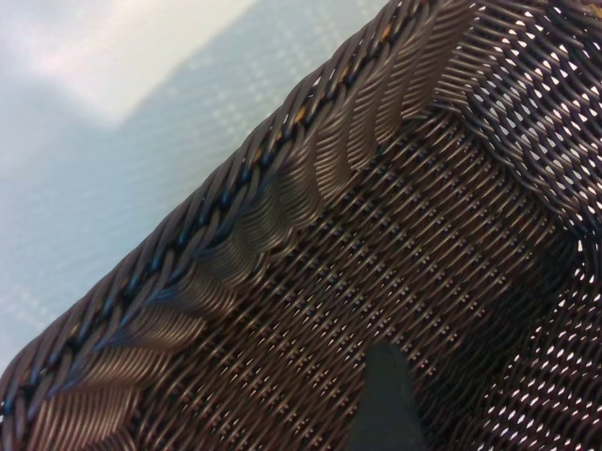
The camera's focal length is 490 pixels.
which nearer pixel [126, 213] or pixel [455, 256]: pixel [126, 213]
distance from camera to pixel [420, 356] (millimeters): 265
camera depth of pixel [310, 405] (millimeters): 247
